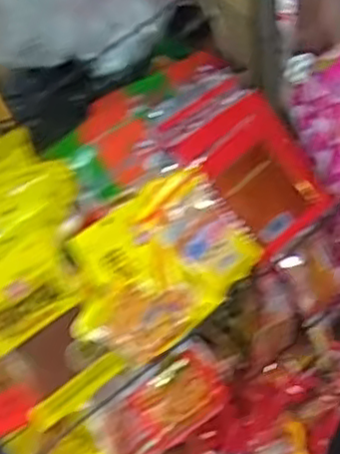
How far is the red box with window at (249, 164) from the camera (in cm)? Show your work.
Endpoints: (211, 118), (302, 231)
Physical size ≈ 17.3 cm
Size in pixels = √((302 - 211)² + (231 - 118)²) = 145 px
Focal length ≈ 700 px
Depth = focal length × physical size / size in pixels = 700 × 17.3 / 145 = 83.5 cm
